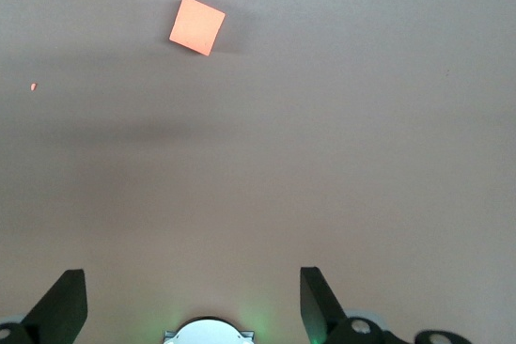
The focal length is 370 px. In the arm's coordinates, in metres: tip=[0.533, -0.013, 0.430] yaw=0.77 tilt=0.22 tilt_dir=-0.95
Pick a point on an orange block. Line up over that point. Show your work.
Orange block: at (197, 25)
Where the gripper would land: (216, 87)
Error right in the picture ≈ -0.023 m
Error up in the picture ≈ 0.095 m
Picture right, in the arm's axes = (cos(yaw), sin(yaw)) = (cos(0.77), sin(0.77)) = (0.718, 0.696)
Picture up, in the arm's axes = (-sin(yaw), cos(yaw)) = (-0.696, 0.718)
Move = error right × picture right + error up × picture up = -0.023 × (0.718, 0.696) + 0.095 × (-0.696, 0.718) = (-0.083, 0.052) m
Goal = tip + move = (0.533, -0.013) + (-0.083, 0.052) = (0.450, 0.039) m
Distance to move = √((-0.083)² + 0.052²) = 0.098 m
Already lined up (within 0.02 m)? 0.098 ≥ 0.02, so no
